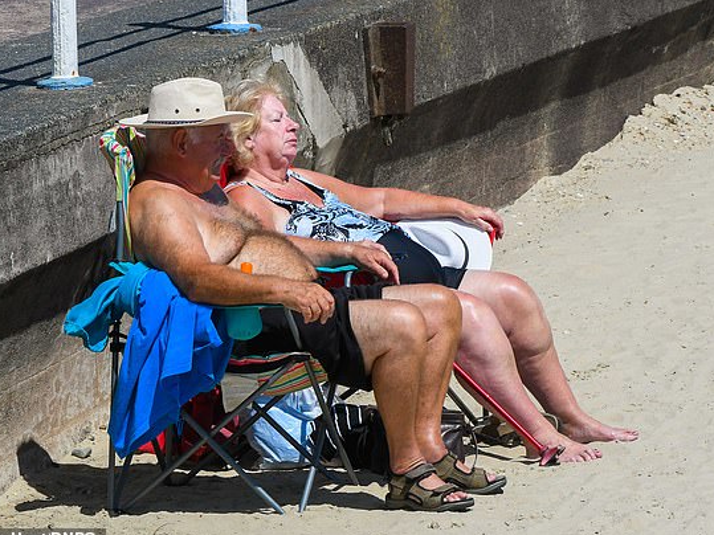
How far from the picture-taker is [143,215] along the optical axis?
846 cm

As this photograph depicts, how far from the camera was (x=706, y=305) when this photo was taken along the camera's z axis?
460 inches

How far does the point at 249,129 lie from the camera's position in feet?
31.4

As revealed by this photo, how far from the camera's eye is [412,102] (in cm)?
1267

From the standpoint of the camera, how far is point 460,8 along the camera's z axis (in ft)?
44.0

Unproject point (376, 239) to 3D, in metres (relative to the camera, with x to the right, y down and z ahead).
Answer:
(0.07, -0.10, 9.84)

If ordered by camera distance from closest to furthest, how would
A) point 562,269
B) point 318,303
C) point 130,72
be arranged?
1. point 318,303
2. point 130,72
3. point 562,269

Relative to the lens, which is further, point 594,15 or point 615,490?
point 594,15

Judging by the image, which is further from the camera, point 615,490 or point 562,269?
point 562,269

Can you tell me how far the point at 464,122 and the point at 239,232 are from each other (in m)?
5.29

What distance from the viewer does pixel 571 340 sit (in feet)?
37.3

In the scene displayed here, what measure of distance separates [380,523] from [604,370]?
255 cm

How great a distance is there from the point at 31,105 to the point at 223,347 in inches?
64.3

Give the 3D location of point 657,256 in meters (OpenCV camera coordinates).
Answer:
(1.36, -0.05, 12.93)

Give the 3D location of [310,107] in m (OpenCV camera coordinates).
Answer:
(-0.19, -0.65, 11.65)

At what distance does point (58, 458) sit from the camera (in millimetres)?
9635

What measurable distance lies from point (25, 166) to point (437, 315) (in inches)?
53.8

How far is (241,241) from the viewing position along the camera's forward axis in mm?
8694

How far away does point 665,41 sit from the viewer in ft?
54.3

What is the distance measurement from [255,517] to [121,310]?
743 mm

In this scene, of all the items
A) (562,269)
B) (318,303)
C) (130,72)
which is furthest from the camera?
(562,269)

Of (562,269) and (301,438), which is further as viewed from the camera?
(562,269)

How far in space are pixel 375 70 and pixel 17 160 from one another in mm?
3737
